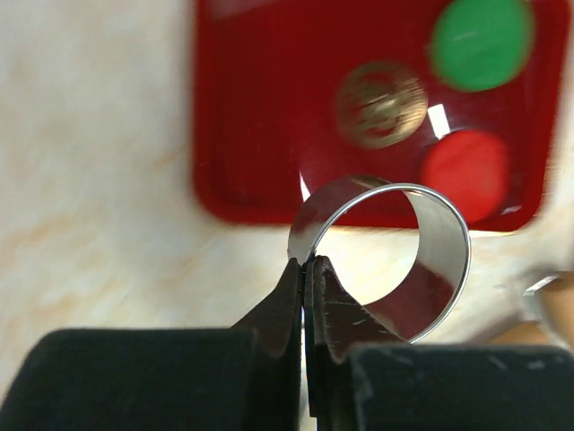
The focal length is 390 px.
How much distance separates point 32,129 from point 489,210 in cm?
30.5

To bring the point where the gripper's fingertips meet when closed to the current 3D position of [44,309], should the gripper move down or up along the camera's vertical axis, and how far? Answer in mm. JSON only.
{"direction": "down", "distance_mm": 45}

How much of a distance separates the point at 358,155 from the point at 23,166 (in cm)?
21.5

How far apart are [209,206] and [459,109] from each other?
18.1 centimetres

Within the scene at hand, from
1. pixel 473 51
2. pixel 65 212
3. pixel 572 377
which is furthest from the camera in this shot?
pixel 65 212

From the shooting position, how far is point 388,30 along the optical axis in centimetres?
24.4

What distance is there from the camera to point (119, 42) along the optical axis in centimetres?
24.3

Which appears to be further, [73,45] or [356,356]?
[73,45]

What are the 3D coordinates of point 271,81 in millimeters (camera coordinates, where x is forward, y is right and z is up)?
(249, -10, 86)

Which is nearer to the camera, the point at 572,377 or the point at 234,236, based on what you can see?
the point at 572,377

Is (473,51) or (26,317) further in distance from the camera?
(26,317)

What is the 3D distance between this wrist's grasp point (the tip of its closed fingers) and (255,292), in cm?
13.6

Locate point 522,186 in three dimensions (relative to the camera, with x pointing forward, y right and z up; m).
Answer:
(0.261, 0.166, 0.021)

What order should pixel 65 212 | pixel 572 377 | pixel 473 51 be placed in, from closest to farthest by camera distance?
pixel 572 377
pixel 473 51
pixel 65 212

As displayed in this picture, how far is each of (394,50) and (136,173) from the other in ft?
0.608

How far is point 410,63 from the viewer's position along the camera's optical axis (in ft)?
0.814

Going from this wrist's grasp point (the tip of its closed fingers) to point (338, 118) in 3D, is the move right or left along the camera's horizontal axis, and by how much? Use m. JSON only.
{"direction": "right", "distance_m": 0.025}

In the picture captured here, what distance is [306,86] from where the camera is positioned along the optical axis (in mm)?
250

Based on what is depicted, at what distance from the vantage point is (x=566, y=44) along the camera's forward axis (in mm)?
238

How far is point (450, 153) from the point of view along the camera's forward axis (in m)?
0.253

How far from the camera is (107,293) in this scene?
273mm

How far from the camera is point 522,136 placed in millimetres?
259

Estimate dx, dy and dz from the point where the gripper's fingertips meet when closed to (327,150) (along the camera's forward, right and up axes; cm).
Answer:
(10.9, 1.8, 6.3)

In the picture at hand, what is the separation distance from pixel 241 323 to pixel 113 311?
0.222 m

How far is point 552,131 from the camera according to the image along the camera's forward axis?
245mm

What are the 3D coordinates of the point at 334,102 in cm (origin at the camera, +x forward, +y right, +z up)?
(25.2, 3.1, 7.4)

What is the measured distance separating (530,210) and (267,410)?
276 mm
